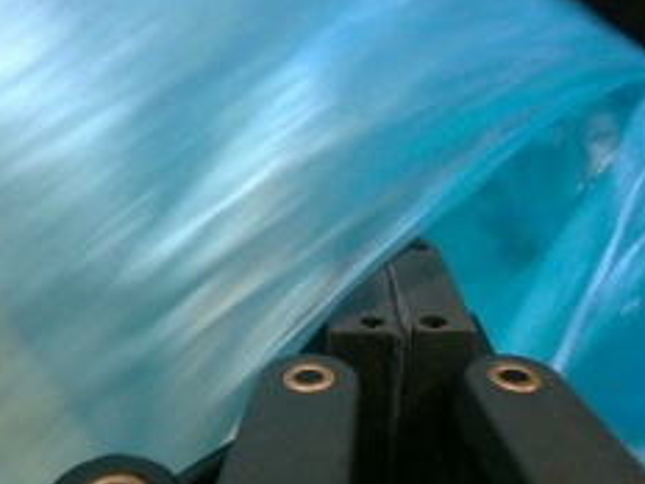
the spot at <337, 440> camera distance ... 6.2 cm
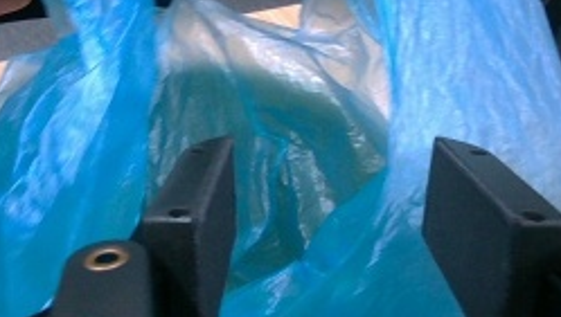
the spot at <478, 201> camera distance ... 8.2 cm
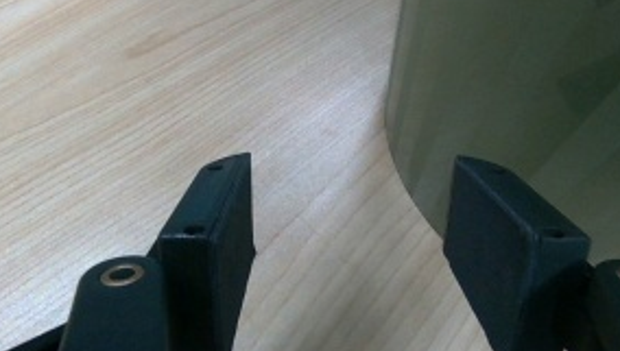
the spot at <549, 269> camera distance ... 7.3 cm
